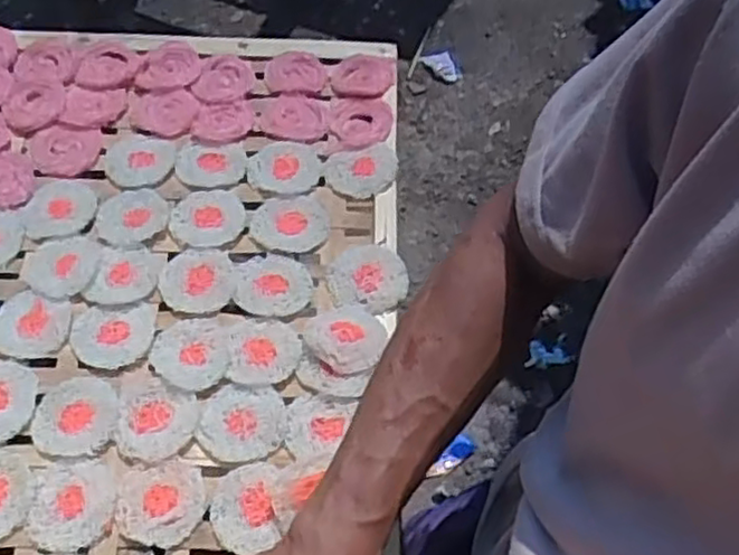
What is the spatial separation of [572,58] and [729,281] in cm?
171.6

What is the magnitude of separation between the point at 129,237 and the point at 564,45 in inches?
57.34

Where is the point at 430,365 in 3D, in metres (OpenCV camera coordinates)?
(0.036, 0.051, 0.443)

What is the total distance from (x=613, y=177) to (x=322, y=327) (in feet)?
1.07

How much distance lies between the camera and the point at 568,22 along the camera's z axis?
6.179 ft

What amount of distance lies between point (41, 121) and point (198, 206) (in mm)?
184

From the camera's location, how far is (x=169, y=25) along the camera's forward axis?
1.93m

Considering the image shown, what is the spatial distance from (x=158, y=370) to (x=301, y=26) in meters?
1.47

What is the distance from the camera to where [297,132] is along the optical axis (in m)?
0.74

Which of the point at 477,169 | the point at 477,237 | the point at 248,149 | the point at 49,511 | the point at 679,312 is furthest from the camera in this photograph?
the point at 477,169

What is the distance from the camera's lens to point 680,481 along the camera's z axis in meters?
0.30

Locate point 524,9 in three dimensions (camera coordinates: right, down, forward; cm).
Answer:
(38.7, -66.7, 191.0)

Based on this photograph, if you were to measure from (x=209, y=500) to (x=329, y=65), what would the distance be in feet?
1.45

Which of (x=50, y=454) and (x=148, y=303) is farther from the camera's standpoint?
(x=148, y=303)

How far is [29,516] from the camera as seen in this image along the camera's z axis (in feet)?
1.78

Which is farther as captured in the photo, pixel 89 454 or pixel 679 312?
pixel 89 454

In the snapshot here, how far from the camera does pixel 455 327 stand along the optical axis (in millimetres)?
440

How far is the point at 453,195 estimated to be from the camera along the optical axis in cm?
167.1

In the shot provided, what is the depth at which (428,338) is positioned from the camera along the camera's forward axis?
1.466 feet

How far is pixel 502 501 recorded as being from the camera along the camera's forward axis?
56.8 cm

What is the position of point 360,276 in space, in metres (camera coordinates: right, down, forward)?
(-0.008, 0.000, 0.659)

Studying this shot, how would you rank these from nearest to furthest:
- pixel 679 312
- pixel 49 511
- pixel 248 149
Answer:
pixel 679 312, pixel 49 511, pixel 248 149

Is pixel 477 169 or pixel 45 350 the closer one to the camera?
pixel 45 350
